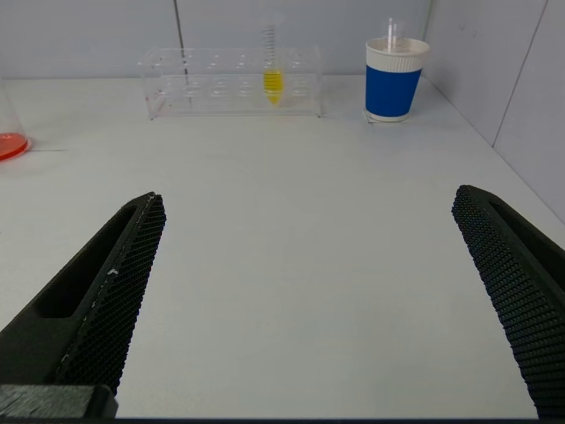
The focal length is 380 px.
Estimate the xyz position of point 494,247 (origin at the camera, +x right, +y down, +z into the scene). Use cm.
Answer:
(5.5, 0.9, 9.9)

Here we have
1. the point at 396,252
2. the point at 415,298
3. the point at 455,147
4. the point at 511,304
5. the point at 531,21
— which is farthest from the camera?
the point at 455,147

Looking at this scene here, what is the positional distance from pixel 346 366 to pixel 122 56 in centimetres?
62.9

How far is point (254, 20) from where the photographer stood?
2.022ft

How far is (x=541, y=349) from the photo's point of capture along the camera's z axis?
0.266 ft

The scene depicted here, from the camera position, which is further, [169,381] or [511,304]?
[169,381]

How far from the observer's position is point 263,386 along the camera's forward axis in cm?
22.1

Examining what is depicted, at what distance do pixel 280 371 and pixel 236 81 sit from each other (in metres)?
0.421

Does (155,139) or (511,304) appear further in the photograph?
(155,139)

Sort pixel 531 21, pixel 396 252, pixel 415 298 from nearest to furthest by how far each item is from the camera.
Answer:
pixel 415 298, pixel 396 252, pixel 531 21

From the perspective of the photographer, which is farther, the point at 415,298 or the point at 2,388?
the point at 415,298

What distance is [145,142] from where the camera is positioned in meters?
0.466

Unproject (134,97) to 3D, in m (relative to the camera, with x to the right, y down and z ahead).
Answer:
(-0.227, -0.175, 0.584)

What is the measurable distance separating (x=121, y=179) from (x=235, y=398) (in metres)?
0.272

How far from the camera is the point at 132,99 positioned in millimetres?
580

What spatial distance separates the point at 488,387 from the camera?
0.219 m

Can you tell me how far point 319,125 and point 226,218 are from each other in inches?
8.52

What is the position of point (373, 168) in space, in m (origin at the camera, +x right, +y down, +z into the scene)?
(0.098, -0.047, 0.414)

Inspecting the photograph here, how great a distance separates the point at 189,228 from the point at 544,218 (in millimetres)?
318

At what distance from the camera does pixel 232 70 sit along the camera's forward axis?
0.662 metres

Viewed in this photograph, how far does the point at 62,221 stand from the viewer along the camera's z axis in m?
0.346

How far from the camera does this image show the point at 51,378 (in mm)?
65
